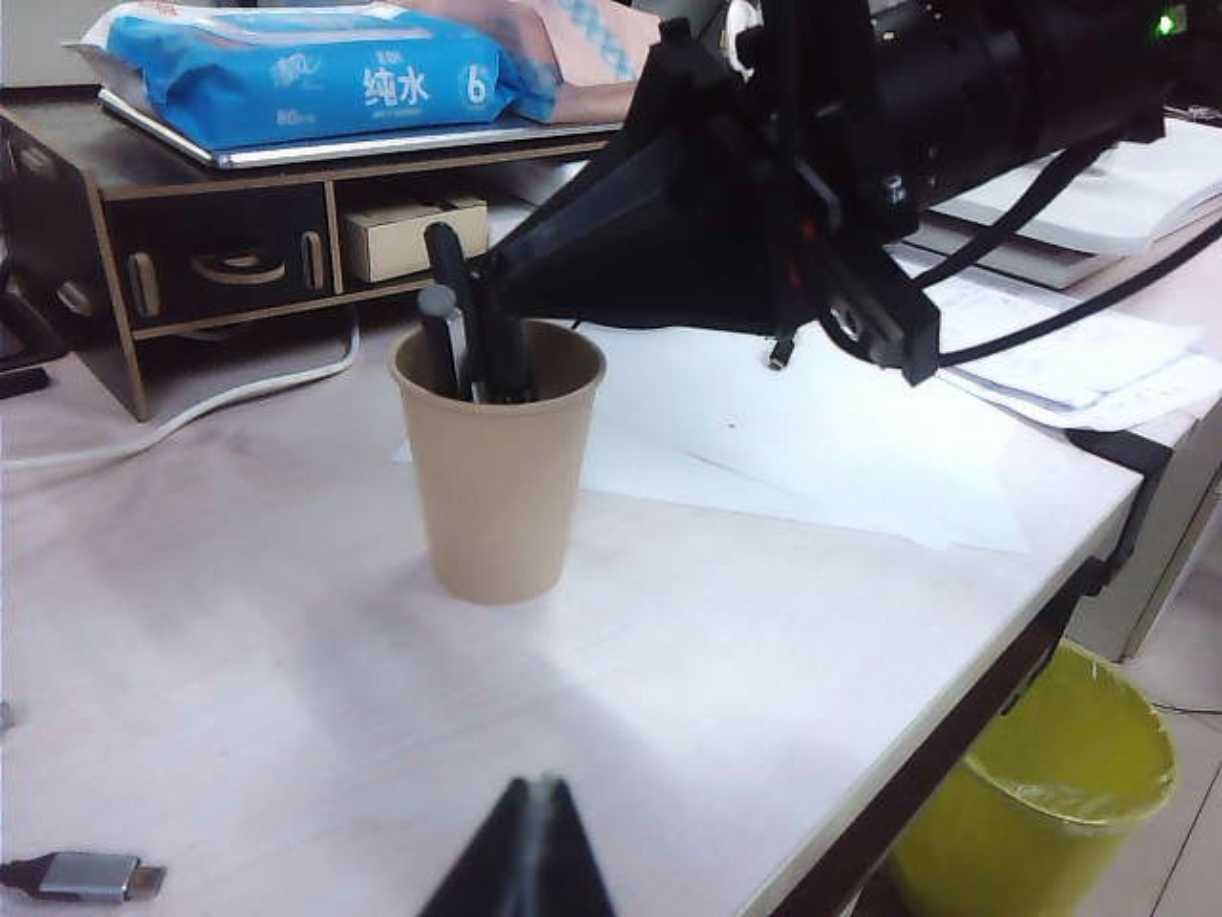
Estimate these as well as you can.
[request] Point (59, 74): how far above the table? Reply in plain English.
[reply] Its height is 12.0 cm.
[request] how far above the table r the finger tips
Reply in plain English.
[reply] The drop is 14.5 cm.
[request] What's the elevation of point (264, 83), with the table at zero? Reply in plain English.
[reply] Its height is 14.7 cm.
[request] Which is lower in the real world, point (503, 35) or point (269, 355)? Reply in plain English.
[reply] It's point (269, 355).
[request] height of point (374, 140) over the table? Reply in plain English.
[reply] It's 11.8 cm up.
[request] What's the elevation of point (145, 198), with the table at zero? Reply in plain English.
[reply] Its height is 10.4 cm.
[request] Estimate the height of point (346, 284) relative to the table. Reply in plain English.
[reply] It's 4.4 cm up.
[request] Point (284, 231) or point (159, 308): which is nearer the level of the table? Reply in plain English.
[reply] It's point (159, 308).
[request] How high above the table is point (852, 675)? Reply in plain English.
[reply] Its height is 0.0 cm.
